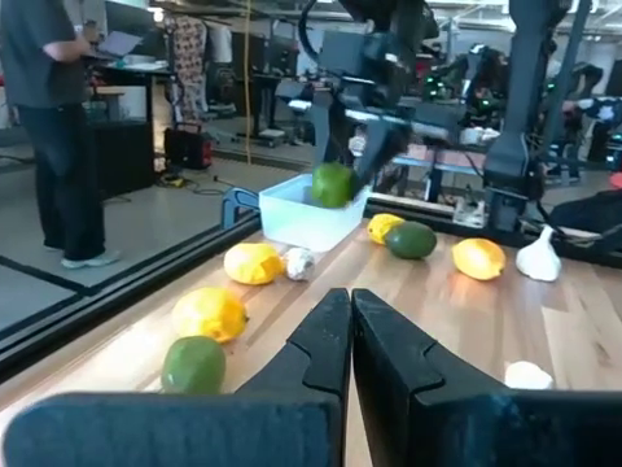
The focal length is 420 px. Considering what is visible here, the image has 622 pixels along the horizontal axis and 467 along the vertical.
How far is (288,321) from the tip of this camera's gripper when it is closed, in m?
0.333

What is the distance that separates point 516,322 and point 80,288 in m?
2.148

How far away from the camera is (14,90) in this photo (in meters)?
1.885

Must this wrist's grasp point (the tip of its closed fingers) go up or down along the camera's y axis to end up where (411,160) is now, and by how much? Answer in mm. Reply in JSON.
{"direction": "up", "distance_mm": 326}

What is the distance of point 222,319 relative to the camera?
0.365 meters

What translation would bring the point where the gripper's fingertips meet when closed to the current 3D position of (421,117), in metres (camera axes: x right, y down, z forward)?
(0.088, -0.123, 0.265)

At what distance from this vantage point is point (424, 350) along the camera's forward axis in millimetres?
70

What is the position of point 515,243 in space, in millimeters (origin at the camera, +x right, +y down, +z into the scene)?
(339, 16, 692)

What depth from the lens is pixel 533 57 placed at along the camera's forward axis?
58.4 cm

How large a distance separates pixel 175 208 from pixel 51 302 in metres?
1.514

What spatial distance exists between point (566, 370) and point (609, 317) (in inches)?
6.25

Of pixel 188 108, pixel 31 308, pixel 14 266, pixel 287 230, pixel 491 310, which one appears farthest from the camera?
pixel 188 108

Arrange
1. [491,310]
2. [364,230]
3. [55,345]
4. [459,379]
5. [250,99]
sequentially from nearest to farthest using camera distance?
1. [459,379]
2. [55,345]
3. [491,310]
4. [364,230]
5. [250,99]

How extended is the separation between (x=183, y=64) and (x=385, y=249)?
445.9 cm

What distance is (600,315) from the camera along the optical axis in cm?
49.5

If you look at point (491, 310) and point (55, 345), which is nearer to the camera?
point (55, 345)

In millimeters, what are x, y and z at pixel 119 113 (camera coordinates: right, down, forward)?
(-1729, -1083, 3805)

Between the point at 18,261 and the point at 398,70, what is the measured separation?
2589 millimetres

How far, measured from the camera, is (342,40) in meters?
0.352

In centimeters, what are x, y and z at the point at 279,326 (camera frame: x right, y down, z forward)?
(-3.2, 9.4, 42.4)

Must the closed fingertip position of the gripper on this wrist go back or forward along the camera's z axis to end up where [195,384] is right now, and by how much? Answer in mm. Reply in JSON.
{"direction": "forward", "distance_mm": 187}

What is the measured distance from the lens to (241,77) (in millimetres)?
5164

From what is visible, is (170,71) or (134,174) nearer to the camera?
(134,174)

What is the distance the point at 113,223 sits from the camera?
2.945 m

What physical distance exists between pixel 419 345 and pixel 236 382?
0.299m

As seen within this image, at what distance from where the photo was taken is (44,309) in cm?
190.5

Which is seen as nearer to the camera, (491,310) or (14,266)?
(491,310)
